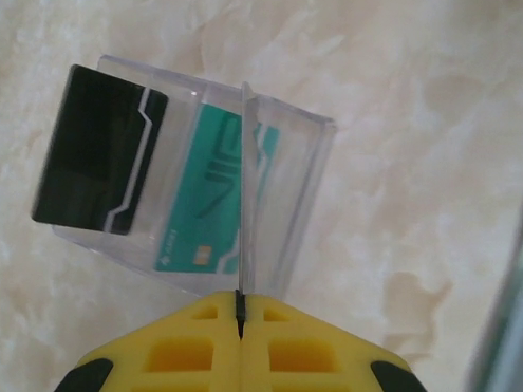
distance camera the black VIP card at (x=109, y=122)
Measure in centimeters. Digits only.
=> 22.4
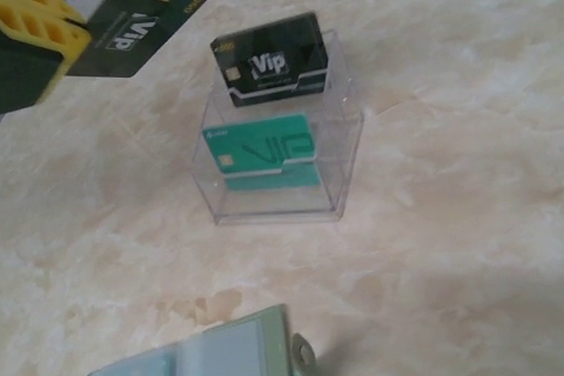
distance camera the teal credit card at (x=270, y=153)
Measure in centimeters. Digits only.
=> 32.3
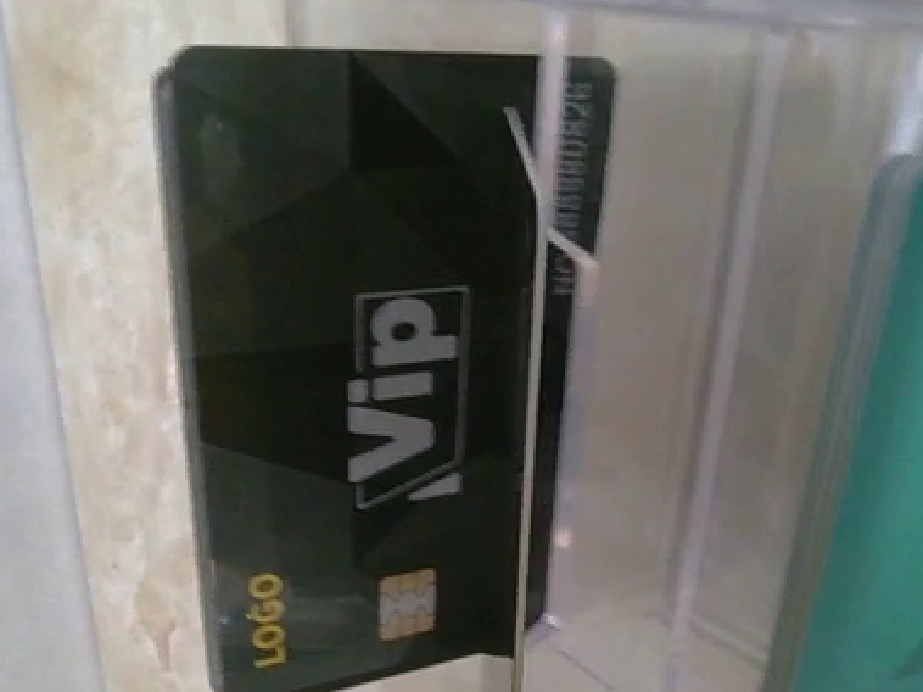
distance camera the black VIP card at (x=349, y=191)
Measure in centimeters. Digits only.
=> 10.9
